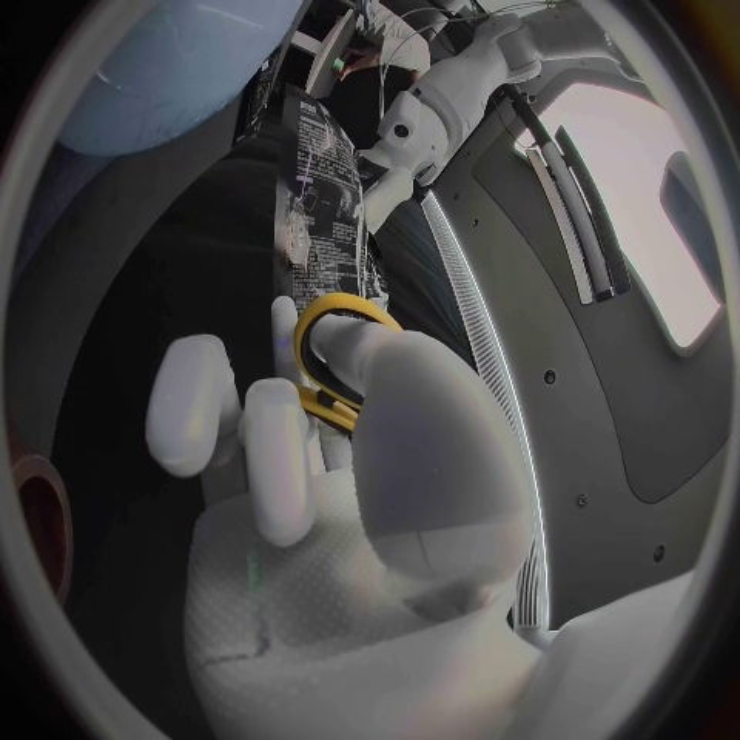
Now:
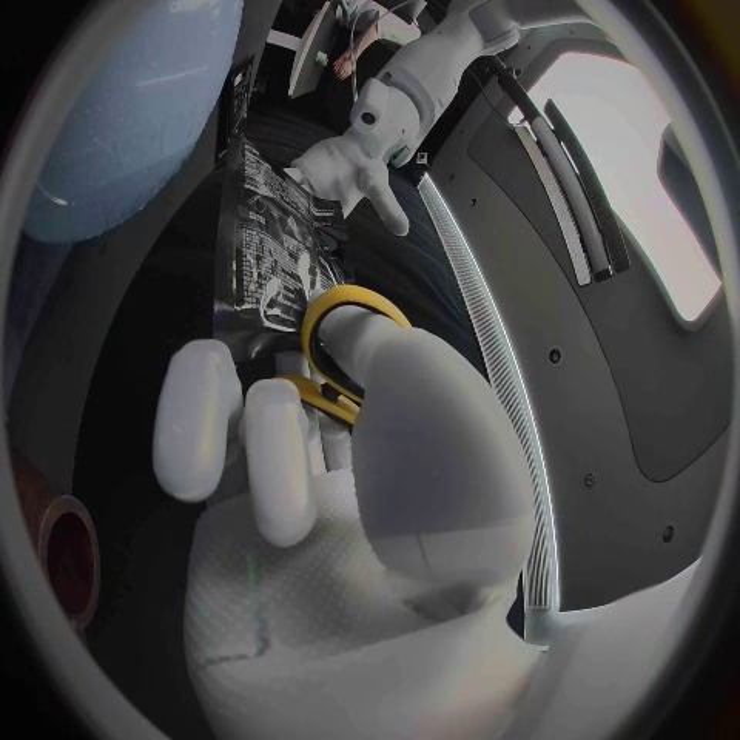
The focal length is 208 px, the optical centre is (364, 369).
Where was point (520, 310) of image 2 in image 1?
[517, 331]
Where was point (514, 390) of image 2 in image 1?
[508, 407]
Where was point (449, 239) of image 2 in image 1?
[450, 257]
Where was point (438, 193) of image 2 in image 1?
[441, 212]
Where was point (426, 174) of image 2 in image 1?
[430, 192]
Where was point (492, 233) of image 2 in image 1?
[493, 254]
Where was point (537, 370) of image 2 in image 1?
[532, 391]
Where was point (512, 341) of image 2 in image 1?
[508, 361]
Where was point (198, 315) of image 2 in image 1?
[198, 301]
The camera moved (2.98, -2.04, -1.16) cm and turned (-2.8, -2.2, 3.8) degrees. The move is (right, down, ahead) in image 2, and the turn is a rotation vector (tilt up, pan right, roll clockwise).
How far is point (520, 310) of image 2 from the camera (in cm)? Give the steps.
Same point in image 1: (517, 331)
Lens distortion: too large to triangulate
Depth by eye ~ 118.5 cm
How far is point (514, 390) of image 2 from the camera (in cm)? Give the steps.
Same point in image 1: (508, 407)
Lens distortion: too large to triangulate
Depth by eye ~ 116.8 cm
